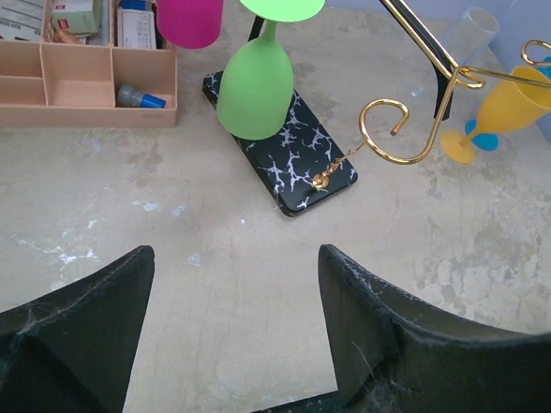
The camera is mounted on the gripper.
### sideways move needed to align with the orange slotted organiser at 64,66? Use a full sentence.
Laterally, the orange slotted organiser at 64,66 lies away from the gripper tips by 242 millimeters left.

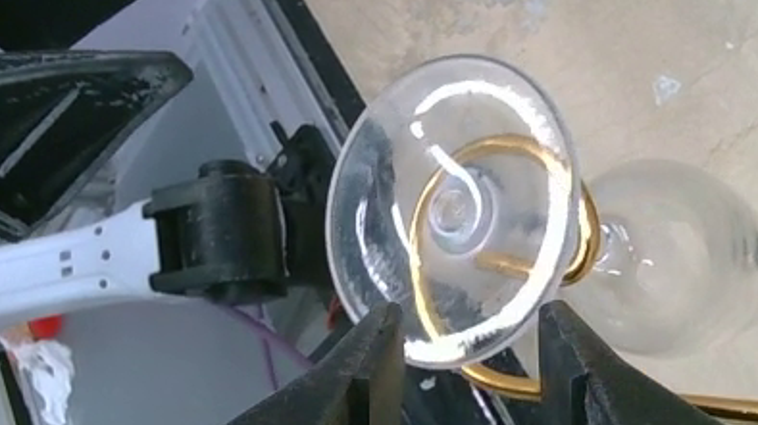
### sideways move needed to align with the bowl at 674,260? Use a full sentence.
Laterally, the bowl at 674,260 lies away from the gripper tips by 112 millimeters right.

